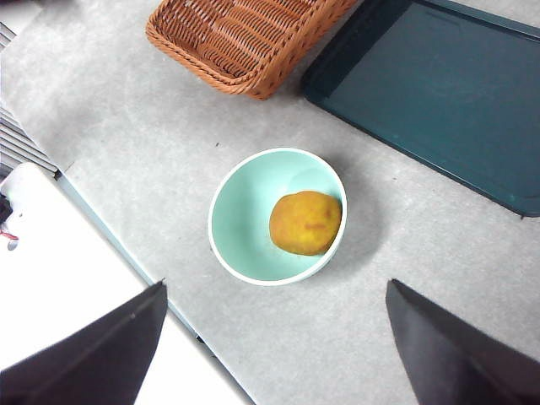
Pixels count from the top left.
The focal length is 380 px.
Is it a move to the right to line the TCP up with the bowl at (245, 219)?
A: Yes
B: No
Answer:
B: No
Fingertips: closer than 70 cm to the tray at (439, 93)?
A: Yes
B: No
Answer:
A: Yes
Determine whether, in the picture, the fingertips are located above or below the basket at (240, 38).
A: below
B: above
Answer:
A: below
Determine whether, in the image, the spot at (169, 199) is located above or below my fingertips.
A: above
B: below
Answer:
A: above
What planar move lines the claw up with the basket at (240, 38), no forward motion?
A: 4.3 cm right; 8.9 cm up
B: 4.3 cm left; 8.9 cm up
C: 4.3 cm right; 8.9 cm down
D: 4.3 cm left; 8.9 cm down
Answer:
B: 4.3 cm left; 8.9 cm up
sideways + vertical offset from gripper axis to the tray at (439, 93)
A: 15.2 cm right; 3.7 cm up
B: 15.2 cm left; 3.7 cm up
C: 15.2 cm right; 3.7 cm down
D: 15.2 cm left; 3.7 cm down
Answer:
A: 15.2 cm right; 3.7 cm up
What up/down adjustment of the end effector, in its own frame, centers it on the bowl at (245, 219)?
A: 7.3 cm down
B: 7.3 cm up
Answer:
A: 7.3 cm down
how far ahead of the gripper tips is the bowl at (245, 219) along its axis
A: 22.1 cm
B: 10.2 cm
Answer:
A: 22.1 cm
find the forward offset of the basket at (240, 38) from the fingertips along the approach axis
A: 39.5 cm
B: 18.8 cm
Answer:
A: 39.5 cm
